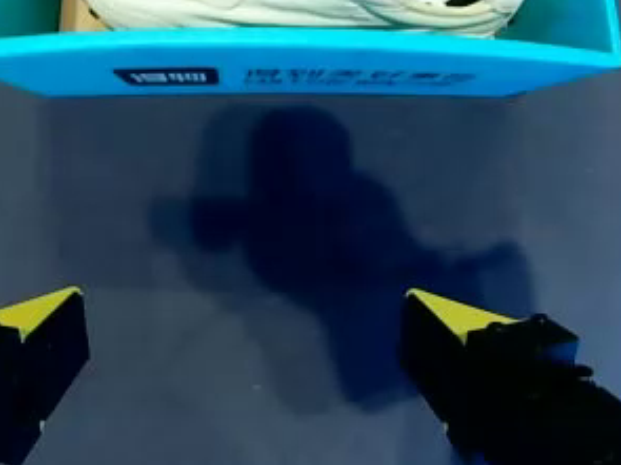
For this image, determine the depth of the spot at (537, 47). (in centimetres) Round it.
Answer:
19
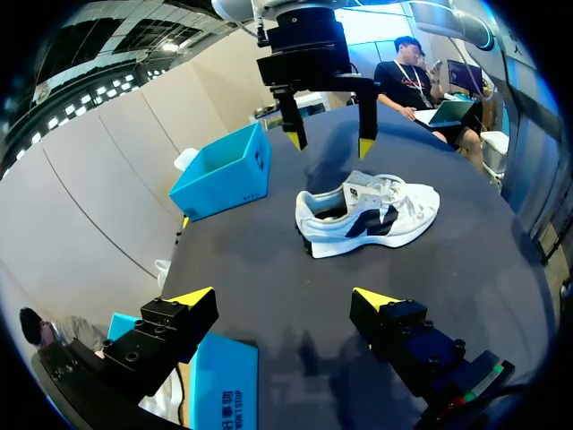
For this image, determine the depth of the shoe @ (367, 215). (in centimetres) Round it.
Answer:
28
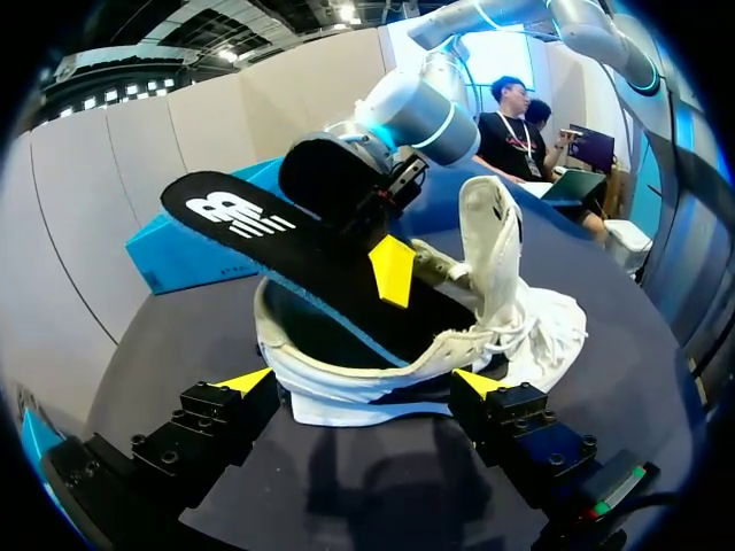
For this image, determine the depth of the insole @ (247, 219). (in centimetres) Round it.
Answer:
11
